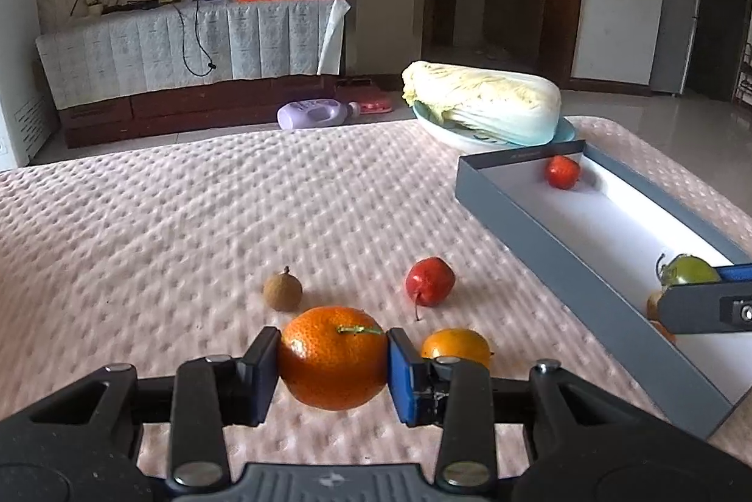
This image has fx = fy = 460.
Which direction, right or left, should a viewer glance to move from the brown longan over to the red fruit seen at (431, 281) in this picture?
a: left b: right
b
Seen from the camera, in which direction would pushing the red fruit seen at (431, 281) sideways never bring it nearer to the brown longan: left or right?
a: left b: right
b
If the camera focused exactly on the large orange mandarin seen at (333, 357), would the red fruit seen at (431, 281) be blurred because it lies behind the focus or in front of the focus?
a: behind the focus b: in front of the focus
a
